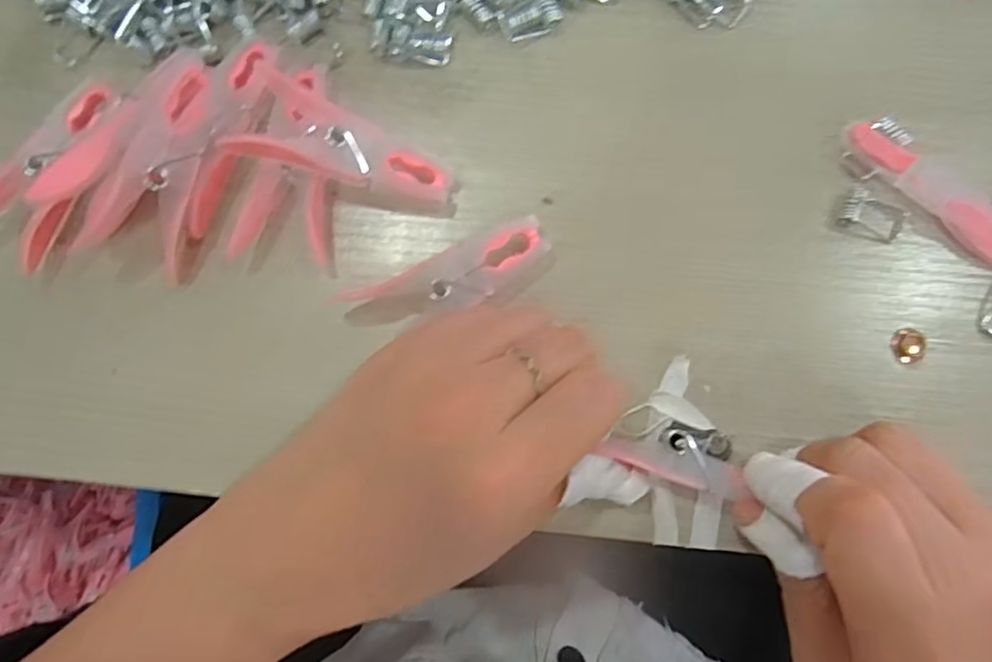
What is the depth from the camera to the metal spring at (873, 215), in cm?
22.1
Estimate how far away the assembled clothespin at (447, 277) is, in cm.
22.4
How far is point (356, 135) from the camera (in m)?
0.215
